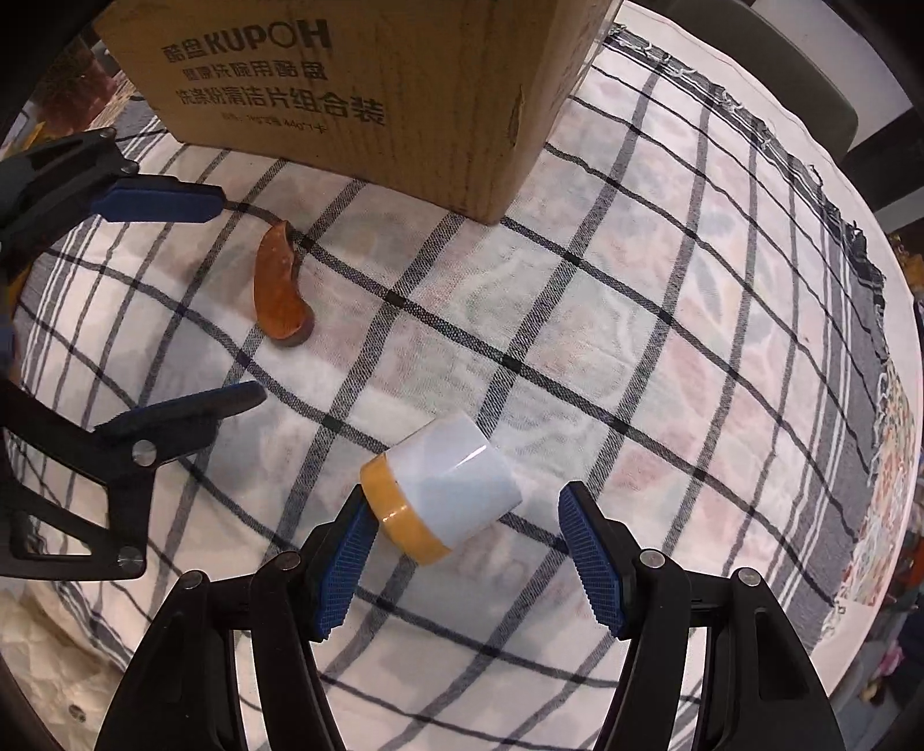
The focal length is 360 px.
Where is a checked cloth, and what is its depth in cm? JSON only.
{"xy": [635, 323], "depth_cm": 14.7}
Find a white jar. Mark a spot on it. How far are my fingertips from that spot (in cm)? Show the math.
Where the fingertips would meet: pixel (470, 495), depth: about 12.9 cm
White jar: pixel (448, 484), depth: about 9.9 cm
Forward = object depth - fingertip depth = 9.9 - 12.9 = -3.0 cm
Right of the fingertips: about -0.6 cm
Down from the fingertips: about -1.2 cm
Distance = sqrt(forward^2 + right^2 + down^2) = sqrt((-3.0)^2 + (-0.6)^2 + (-1.2)^2) = 3.3 cm
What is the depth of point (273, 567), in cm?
7.0
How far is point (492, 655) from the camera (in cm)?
13.2
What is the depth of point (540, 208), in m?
0.147
